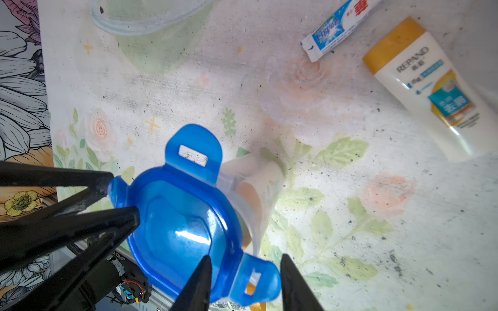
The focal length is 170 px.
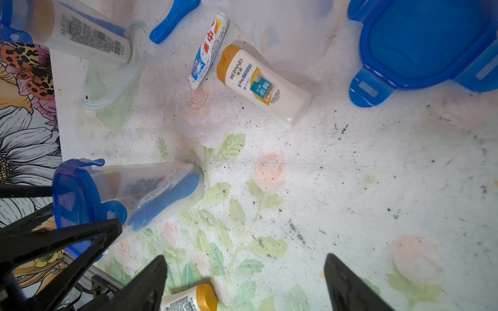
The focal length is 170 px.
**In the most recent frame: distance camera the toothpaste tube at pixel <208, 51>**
23.6 centimeters

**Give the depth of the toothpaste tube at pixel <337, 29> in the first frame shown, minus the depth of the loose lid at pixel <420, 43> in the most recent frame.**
2.8 centimeters

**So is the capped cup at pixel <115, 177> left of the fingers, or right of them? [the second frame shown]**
Left

